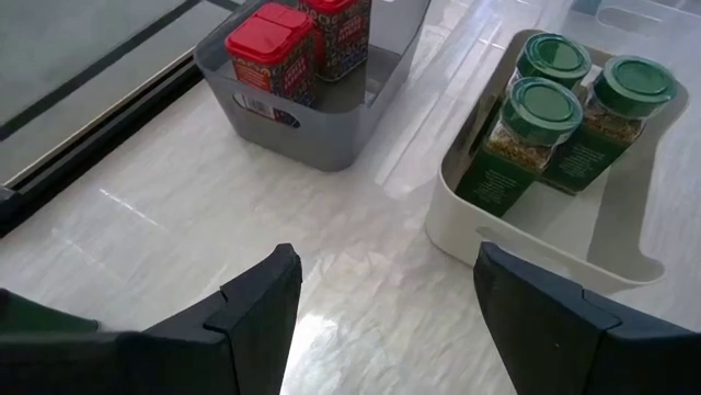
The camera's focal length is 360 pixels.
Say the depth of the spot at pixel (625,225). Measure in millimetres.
249
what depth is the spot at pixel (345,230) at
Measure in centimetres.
28.7
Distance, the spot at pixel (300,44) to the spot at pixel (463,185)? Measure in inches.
6.8
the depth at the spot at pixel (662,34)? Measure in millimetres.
429
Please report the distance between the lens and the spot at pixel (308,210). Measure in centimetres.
29.6
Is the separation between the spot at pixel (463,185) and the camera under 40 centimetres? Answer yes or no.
yes
